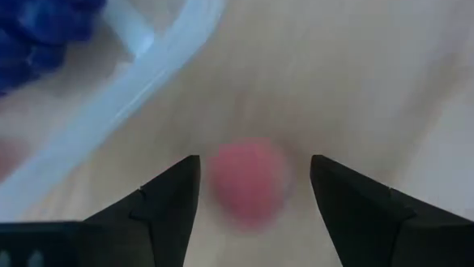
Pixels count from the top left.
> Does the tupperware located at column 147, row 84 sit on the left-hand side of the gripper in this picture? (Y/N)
Y.
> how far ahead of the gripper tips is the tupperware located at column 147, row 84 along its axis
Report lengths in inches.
0.8in.
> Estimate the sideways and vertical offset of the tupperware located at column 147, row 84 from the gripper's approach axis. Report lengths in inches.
Left by 1.9in, then up by 1.2in.
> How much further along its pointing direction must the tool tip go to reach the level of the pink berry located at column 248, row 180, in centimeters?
0.9cm.
